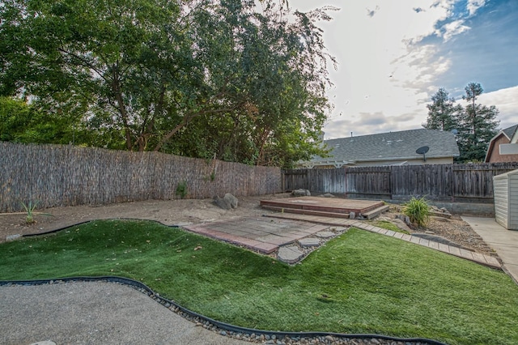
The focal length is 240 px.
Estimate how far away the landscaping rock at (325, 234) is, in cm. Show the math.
Opposite edges: (314, 235), (335, 234)
True size ≈ 35.7 cm
Apparent size = √((335 − 314)² + (235 − 234)²) = 21 px
Distance = focal length × true size ÷ apparent size = 240 × 35.7 ÷ 21 = 408.0 cm
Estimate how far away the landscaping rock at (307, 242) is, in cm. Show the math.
Opposite edges: (298, 242), (320, 241)
True size ≈ 32.6 cm
Apparent size = √((320 − 298)² + (242 − 241)²) = 22 px
Distance = focal length × true size ÷ apparent size = 240 × 32.6 ÷ 22 = 355.6 cm
